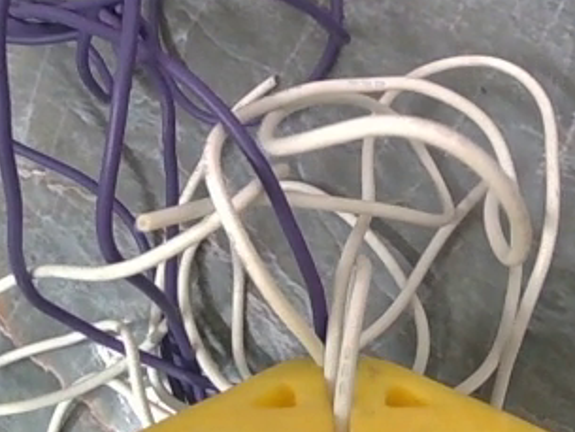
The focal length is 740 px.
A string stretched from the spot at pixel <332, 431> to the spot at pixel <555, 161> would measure 6.3 cm.
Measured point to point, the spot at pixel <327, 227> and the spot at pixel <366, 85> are 2.5 cm apart.
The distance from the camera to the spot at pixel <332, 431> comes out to 7.6 cm.
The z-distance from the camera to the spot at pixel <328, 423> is 7.7 cm.
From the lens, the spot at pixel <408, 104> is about 12.4 cm away.
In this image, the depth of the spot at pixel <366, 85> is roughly 11.8 cm.
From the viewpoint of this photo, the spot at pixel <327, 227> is 12.7 cm away.
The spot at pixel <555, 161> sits 11.5 cm from the camera.
